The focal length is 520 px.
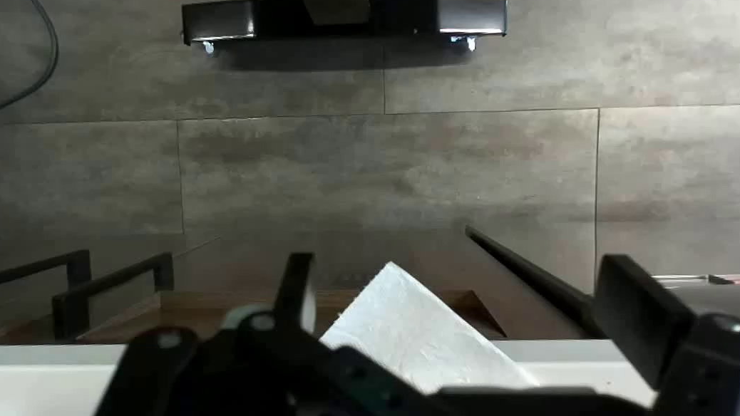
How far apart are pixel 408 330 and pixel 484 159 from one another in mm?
838

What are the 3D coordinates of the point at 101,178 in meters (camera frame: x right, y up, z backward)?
(-0.574, 0.063, -1.105)

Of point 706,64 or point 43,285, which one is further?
point 706,64

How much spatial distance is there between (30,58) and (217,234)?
1.765 feet

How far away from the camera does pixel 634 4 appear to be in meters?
1.079

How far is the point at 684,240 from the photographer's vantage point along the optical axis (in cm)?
76.4

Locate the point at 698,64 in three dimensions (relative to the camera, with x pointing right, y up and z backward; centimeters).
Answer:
(66.4, 29.0, -109.1)

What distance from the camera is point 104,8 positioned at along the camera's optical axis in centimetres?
107.7

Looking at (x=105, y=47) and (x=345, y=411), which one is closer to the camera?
(x=345, y=411)

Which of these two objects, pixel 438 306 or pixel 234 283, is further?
pixel 234 283

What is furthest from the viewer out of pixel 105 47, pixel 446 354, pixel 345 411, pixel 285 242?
pixel 105 47

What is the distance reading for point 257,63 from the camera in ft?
3.548

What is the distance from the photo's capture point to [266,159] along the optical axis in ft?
3.605

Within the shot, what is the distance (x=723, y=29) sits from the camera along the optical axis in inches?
42.67

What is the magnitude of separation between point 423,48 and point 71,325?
2.845 ft

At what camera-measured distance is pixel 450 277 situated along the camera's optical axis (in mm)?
607

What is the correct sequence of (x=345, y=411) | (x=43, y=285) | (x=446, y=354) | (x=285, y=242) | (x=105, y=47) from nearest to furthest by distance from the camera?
(x=345, y=411)
(x=446, y=354)
(x=43, y=285)
(x=285, y=242)
(x=105, y=47)

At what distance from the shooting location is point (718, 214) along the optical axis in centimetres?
111.3

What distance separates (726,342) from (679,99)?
1.159 metres

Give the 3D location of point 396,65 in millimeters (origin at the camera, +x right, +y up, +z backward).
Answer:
(54, 292, -1084)

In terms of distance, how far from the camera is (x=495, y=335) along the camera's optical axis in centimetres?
43.4

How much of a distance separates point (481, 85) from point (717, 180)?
0.528 metres

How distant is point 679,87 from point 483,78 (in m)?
0.397
